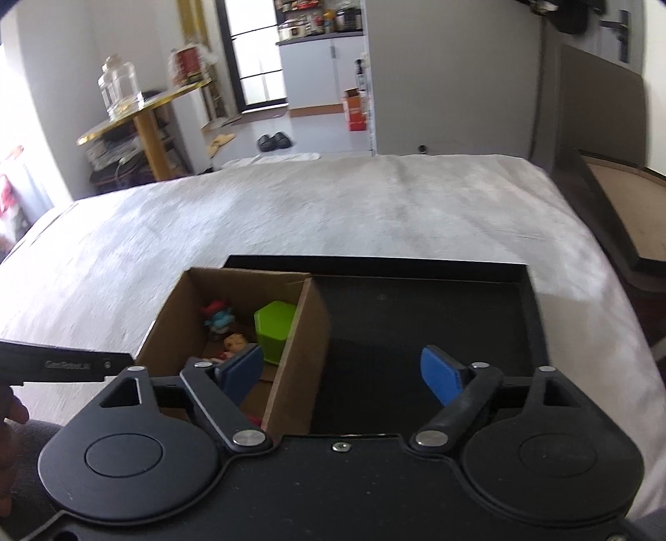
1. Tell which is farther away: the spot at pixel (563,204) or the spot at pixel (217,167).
the spot at pixel (217,167)
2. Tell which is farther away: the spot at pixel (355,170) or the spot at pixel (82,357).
the spot at pixel (355,170)
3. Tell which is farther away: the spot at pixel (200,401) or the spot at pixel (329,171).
the spot at pixel (329,171)
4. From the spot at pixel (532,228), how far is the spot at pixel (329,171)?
43.4 cm
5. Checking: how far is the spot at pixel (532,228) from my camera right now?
44.5 cm
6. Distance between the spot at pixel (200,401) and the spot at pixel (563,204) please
63.7 cm
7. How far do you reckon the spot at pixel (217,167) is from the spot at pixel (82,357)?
201.7 cm
